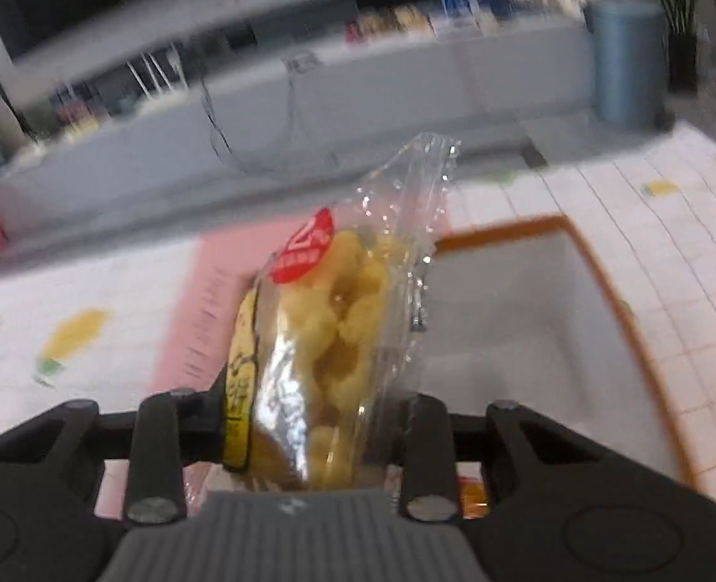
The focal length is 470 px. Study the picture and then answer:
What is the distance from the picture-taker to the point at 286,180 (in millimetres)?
1438

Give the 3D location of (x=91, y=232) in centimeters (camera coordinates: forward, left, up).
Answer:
(151.8, 96.3, 20.4)

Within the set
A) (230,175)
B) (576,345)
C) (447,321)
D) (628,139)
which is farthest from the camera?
(230,175)

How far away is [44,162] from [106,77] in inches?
16.18

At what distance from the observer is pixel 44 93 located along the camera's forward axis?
152.2 cm

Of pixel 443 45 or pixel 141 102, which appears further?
pixel 141 102

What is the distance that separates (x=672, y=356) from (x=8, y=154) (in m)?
2.25

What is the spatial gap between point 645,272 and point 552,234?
16.6 centimetres

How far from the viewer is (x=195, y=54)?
146.0cm

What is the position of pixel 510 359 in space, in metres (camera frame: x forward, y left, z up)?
(0.332, -0.111, -0.051)

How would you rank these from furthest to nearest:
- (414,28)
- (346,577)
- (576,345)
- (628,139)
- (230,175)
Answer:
1. (230,175)
2. (414,28)
3. (628,139)
4. (576,345)
5. (346,577)

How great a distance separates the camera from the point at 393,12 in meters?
1.43

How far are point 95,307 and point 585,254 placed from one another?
507 mm

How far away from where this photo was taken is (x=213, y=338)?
42.4cm

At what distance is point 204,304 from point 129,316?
0.311 feet

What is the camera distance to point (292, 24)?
1.45 meters

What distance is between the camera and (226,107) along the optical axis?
4.532 ft

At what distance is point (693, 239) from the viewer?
370 mm

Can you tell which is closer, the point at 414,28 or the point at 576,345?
the point at 576,345

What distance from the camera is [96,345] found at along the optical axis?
0.45 metres

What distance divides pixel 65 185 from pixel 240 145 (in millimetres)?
739

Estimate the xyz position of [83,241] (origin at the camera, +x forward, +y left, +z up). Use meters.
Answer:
(1.480, 0.972, 0.167)

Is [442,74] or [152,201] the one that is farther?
[152,201]
